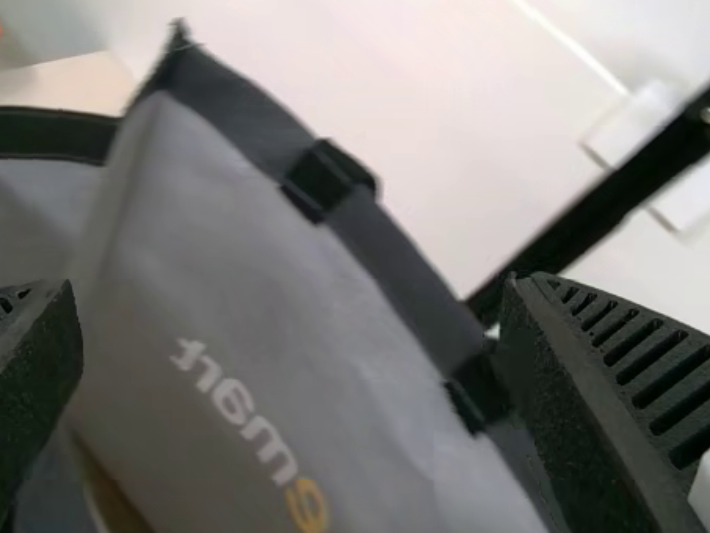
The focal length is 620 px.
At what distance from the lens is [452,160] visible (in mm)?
589

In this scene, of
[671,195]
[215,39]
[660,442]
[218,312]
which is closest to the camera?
[660,442]

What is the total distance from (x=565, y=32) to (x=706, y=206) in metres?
0.177

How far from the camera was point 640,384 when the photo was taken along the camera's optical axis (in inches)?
3.26

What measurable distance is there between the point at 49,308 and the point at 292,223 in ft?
0.601

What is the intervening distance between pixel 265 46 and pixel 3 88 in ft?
1.020

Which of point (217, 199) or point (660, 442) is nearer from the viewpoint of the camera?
point (660, 442)

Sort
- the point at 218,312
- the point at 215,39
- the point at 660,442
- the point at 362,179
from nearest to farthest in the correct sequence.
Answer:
the point at 660,442
the point at 362,179
the point at 218,312
the point at 215,39

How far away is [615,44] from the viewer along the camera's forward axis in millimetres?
499

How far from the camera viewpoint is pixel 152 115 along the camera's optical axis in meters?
0.274

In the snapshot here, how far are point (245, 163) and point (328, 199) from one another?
0.139 feet

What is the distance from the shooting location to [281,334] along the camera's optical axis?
0.324 meters

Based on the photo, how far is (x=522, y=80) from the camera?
1.702ft

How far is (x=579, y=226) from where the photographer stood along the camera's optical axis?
52.8cm

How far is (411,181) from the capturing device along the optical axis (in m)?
0.626

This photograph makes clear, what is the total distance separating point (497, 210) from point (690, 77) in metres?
0.188

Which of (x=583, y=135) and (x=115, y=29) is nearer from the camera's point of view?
(x=583, y=135)

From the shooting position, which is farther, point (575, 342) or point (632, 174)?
point (632, 174)

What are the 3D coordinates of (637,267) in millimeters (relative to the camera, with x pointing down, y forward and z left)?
(0, 521, -236)

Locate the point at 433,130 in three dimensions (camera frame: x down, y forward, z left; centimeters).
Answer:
(-12.9, 58.8, -7.4)

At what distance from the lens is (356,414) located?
0.305 metres

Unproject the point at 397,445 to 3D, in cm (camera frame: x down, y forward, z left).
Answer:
(8.3, 28.8, -2.0)

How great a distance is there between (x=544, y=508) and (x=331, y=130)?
488 mm
